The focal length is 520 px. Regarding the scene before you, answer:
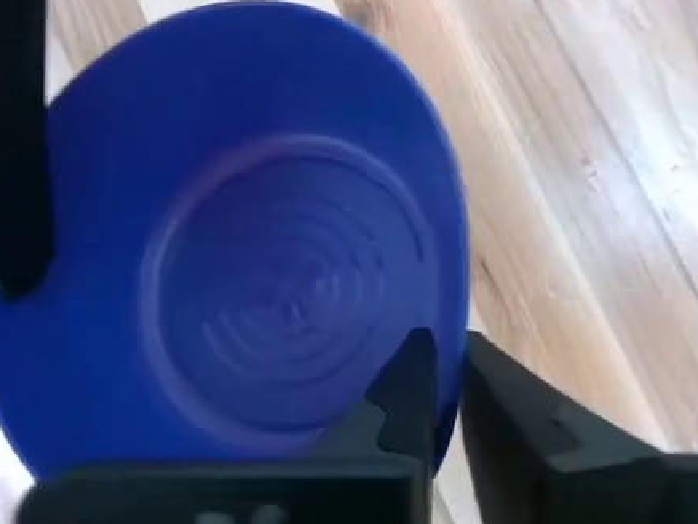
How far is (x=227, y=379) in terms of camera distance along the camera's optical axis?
15.4cm

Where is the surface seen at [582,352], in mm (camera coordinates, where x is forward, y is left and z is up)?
(193, -90, -35)

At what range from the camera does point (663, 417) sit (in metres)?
0.18

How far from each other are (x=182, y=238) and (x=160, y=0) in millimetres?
166

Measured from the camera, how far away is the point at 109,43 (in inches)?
10.65

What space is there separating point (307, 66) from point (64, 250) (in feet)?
0.27

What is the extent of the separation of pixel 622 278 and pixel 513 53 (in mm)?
101

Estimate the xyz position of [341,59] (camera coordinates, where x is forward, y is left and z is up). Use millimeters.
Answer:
(125, 2, 49)

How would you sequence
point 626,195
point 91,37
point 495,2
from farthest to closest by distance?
point 91,37, point 495,2, point 626,195

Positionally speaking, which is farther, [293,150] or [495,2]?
[495,2]

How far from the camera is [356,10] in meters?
0.23

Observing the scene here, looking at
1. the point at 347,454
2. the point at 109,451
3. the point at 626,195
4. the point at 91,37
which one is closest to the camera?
the point at 347,454

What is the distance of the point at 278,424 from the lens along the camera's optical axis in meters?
0.15

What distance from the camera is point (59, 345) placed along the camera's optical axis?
148 millimetres

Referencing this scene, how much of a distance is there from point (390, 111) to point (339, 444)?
0.09 meters

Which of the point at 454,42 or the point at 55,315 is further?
the point at 454,42

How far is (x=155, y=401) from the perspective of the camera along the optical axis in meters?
0.15

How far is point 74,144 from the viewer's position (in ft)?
0.46

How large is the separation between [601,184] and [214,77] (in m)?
0.15

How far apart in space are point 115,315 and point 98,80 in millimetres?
65

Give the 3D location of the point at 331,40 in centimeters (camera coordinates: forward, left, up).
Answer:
(12.4, 0.4, 5.3)

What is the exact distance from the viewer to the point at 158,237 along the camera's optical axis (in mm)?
159

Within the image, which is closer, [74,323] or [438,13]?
[74,323]
